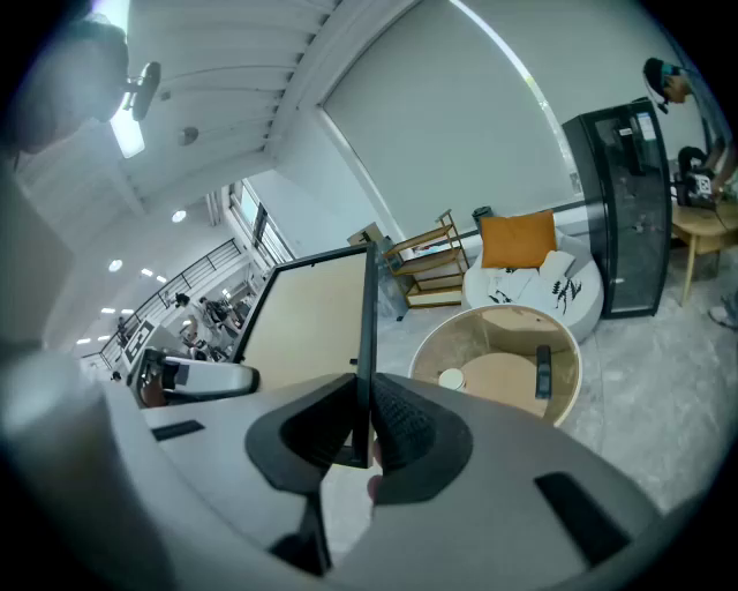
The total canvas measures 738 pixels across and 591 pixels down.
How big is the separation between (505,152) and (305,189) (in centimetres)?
234.6

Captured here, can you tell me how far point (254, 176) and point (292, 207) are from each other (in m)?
1.255

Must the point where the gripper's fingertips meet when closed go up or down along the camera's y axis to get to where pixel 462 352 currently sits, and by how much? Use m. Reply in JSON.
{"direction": "down", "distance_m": 0.264}

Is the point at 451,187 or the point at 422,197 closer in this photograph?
the point at 451,187

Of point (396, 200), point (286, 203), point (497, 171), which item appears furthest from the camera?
point (286, 203)

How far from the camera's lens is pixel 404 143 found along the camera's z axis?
1320mm

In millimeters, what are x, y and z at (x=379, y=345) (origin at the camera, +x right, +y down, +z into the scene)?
(106, 520, 1642)

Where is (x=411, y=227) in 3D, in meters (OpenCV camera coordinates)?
(0.476, -0.725, 1.877)

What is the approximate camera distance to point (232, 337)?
1936 millimetres

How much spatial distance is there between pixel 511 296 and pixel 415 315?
0.931m

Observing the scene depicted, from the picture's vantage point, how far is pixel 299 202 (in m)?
2.405

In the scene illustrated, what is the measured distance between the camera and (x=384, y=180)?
1.682 meters

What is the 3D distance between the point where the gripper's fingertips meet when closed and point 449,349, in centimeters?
83.9

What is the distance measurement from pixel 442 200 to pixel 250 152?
271.0cm

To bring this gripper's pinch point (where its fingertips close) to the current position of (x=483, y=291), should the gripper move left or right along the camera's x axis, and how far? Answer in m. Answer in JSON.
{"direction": "right", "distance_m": 0.787}

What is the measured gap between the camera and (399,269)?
1768 mm

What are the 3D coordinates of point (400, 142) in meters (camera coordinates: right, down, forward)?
(0.298, -1.406, 1.330)

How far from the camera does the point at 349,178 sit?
1687mm

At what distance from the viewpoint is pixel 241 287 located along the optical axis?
17.857 feet

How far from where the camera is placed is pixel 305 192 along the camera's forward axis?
2198 millimetres

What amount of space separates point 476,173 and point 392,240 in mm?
1049

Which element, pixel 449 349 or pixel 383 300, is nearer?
pixel 449 349

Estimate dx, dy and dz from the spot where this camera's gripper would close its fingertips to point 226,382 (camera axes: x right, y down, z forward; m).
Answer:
(-0.108, 0.020, 0.001)

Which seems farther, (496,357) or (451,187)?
(451,187)

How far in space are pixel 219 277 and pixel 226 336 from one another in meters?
4.763

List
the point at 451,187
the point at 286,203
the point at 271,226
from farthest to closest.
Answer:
the point at 271,226 → the point at 286,203 → the point at 451,187

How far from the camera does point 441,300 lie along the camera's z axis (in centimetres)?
155.7
